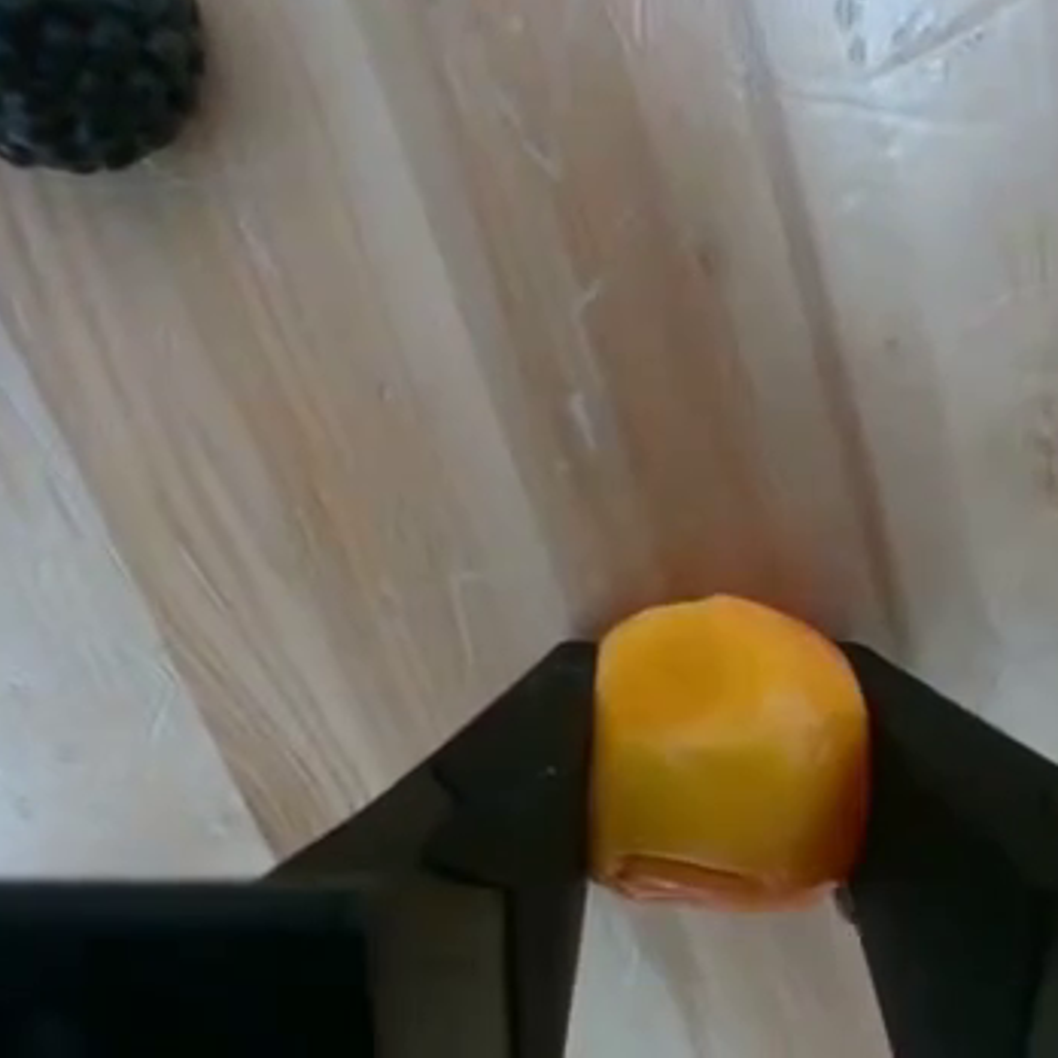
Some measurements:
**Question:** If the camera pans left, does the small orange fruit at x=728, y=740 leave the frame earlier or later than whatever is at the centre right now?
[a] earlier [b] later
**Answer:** [a]

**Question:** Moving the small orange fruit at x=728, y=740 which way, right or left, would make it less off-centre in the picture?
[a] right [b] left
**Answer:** [b]

